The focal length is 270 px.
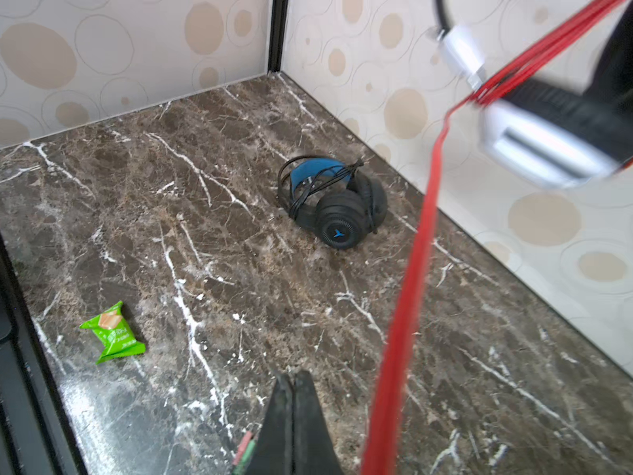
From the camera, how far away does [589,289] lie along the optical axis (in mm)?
540

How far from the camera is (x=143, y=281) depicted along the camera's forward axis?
38.8 cm

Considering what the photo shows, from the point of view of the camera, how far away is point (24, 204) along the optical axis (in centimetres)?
39.8

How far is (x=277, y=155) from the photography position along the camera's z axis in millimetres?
597

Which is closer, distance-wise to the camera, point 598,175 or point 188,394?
point 598,175

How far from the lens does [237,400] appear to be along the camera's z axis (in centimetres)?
34.6

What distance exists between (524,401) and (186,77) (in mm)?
936

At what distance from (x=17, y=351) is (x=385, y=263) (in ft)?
1.83

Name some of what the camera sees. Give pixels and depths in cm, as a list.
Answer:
- black headset (334,201): 44.0 cm

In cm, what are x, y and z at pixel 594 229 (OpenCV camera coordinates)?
(46.9, -1.4, 49.5)

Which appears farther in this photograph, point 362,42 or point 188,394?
point 362,42

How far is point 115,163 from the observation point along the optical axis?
1.576 ft

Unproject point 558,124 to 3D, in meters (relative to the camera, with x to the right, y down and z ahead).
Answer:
(0.161, -0.072, 0.192)

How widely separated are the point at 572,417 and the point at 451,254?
0.945 ft

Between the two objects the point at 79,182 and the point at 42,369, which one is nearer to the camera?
the point at 42,369

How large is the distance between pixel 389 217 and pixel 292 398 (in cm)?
53.6

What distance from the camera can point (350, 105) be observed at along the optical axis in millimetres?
712

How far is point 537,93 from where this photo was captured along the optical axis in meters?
0.20
